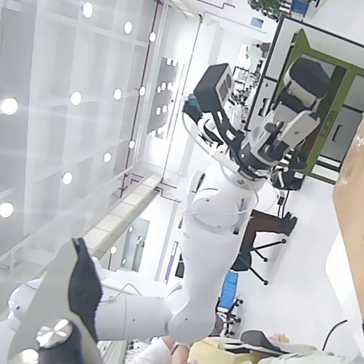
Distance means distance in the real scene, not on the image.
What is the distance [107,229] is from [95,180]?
0.990 meters

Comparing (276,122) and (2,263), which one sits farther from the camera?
(2,263)

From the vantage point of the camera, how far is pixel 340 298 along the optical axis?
0.622 metres

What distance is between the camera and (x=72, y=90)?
18.982 ft

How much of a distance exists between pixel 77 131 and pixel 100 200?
1482 mm

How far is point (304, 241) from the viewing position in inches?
109.89

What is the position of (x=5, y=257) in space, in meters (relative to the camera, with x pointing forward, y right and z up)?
(5.232, -2.686, -1.160)

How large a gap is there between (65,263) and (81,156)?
6444mm

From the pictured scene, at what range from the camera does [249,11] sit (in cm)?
637.0

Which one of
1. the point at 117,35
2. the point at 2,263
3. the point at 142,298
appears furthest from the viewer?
the point at 117,35

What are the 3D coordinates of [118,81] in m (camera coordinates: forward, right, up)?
(6.714, -1.230, 1.910)

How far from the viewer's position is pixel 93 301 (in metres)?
0.106

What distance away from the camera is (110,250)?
667.4 cm

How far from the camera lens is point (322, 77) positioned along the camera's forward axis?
1.322 feet

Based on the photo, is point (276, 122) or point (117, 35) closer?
point (276, 122)

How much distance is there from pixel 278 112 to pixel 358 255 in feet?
0.671

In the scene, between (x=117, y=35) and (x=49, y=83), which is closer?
(x=49, y=83)

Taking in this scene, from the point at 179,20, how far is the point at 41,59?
122.50 inches

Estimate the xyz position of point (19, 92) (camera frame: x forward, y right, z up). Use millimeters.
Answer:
(5013, -2259, 1225)

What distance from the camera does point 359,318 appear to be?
52.4 centimetres

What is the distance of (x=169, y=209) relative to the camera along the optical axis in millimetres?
6846

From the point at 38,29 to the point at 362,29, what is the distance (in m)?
4.241

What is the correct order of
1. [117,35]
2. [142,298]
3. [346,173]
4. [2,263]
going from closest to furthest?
[346,173] < [142,298] < [2,263] < [117,35]
